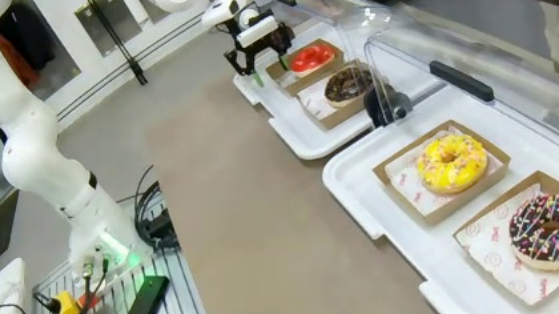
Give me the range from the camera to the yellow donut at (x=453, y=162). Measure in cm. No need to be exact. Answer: 62 cm.
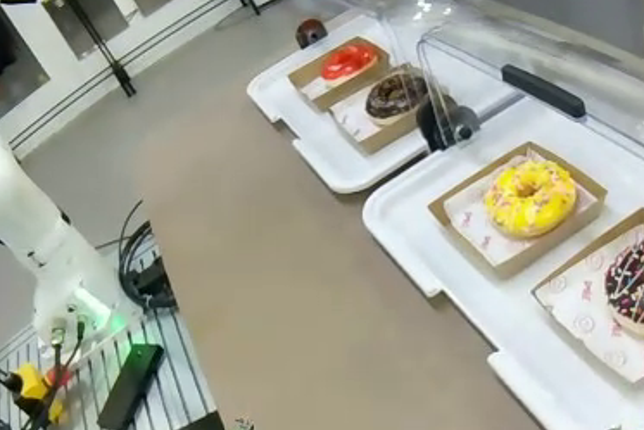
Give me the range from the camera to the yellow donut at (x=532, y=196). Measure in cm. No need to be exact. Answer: 62 cm.
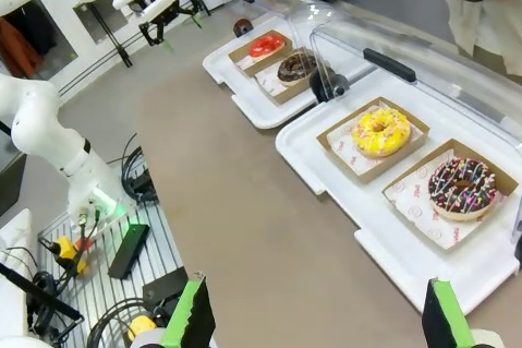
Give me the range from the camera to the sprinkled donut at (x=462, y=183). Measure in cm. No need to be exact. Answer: 49 cm.
